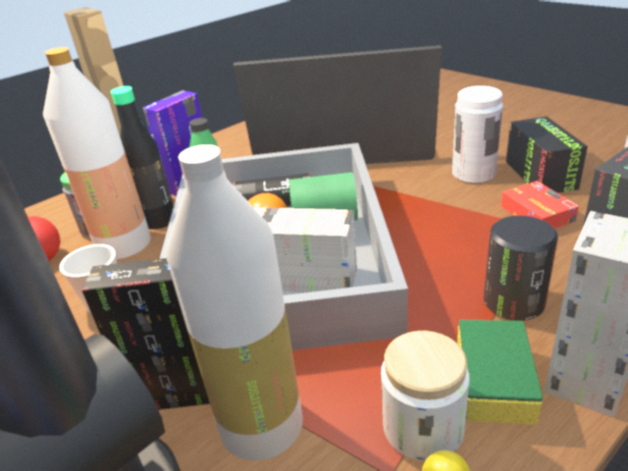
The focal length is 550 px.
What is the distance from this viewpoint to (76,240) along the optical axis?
0.920 metres

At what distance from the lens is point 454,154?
0.950 meters

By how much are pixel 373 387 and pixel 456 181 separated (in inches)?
19.13

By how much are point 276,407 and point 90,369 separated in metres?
0.176

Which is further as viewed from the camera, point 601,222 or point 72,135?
point 72,135

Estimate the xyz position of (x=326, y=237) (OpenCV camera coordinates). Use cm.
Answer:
(1.5, 0.3, 68.5)

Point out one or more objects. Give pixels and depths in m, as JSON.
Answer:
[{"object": "can", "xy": [519, 267], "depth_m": 0.619}, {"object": "mug", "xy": [325, 192], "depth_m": 0.800}, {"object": "jar", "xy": [424, 393], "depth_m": 0.470}, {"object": "bottle", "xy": [93, 158], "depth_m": 0.771}]

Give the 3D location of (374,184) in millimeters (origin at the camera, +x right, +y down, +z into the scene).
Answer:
(108, -90, 984)

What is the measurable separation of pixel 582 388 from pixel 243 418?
33.5 centimetres

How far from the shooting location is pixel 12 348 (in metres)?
0.347

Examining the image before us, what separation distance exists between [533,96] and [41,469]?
1213mm

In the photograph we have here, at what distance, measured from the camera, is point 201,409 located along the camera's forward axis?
60.2 centimetres

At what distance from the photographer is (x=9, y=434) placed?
0.382 m

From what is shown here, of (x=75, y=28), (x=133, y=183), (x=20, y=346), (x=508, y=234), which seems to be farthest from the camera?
(x=75, y=28)

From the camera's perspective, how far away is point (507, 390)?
534mm

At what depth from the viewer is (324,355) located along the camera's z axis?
649mm

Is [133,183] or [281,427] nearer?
[281,427]

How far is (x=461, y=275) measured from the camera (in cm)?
74.8
